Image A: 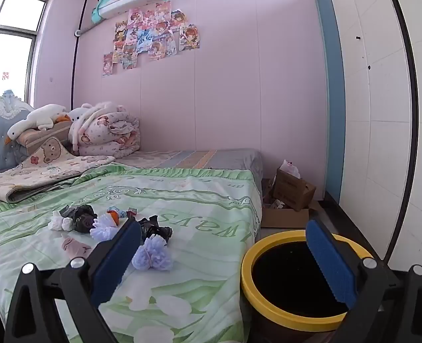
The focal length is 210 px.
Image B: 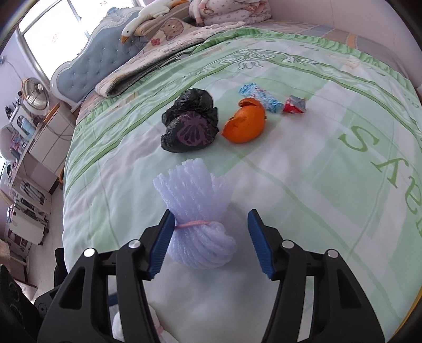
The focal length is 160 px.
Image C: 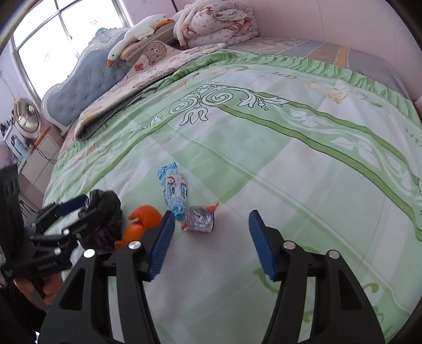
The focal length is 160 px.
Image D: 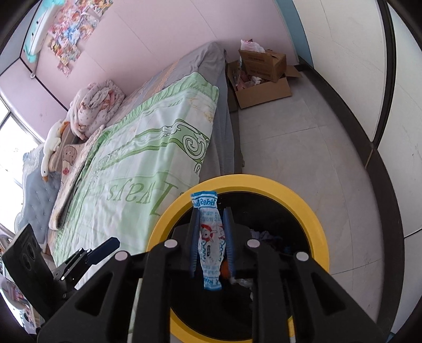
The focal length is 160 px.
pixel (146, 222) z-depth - 11 in
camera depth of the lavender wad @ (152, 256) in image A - 12 in
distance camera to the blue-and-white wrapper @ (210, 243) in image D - 4 in
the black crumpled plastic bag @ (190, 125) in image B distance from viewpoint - 7 in
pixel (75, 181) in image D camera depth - 31 in
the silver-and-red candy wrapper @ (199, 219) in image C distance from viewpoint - 5 in
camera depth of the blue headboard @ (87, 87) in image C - 46 in
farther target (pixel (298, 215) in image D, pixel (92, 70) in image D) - pixel (92, 70) in image D
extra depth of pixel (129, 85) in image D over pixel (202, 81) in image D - 34 in
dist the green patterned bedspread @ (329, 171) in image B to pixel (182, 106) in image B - 7 in
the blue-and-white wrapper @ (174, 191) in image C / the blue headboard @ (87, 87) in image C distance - 73 in
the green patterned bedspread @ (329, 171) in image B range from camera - 5 in
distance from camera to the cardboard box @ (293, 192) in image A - 57 in
